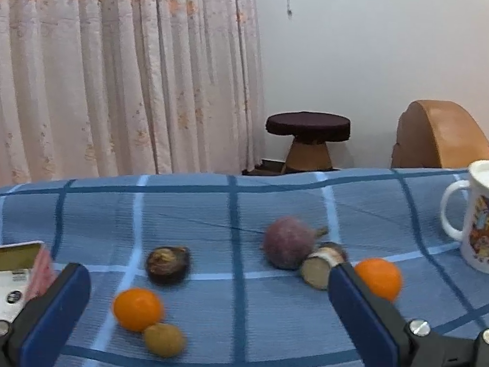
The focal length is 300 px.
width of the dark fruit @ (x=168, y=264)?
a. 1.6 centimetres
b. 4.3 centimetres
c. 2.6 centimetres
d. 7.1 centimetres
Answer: b. 4.3 centimetres
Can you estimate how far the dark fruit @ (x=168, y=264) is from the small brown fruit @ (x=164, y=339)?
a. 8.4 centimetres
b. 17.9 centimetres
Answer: a. 8.4 centimetres
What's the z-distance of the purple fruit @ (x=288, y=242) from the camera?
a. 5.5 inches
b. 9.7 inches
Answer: b. 9.7 inches
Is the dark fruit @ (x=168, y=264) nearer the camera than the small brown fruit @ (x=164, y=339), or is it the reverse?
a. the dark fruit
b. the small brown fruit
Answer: b. the small brown fruit
